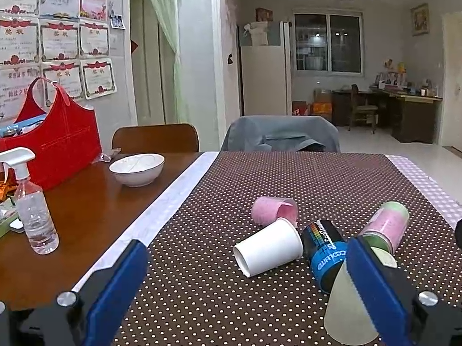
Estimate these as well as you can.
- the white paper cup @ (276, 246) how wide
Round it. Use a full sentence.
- The breadth of the white paper cup @ (276, 246) is about 6 centimeters.
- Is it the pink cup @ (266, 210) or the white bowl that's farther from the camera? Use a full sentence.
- Seen from the camera, of the pink cup @ (266, 210) and the white bowl the further one is the white bowl.
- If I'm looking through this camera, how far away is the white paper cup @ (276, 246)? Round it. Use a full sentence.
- The range from the camera to the white paper cup @ (276, 246) is 38 centimeters.
